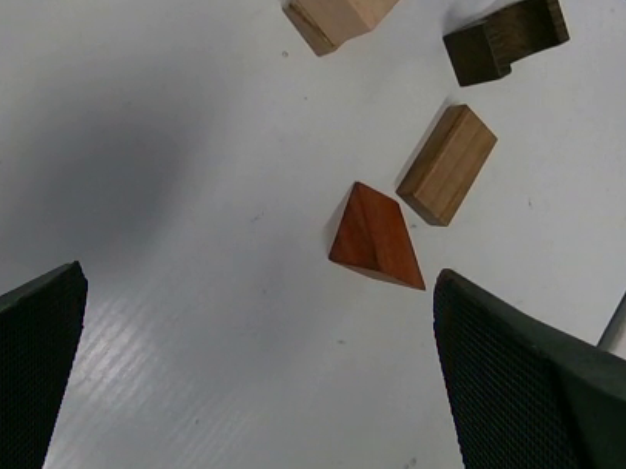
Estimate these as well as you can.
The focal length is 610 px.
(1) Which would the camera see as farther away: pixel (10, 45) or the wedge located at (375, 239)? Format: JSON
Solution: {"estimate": "wedge located at (375, 239)"}
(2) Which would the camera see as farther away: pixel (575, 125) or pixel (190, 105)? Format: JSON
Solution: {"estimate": "pixel (575, 125)"}
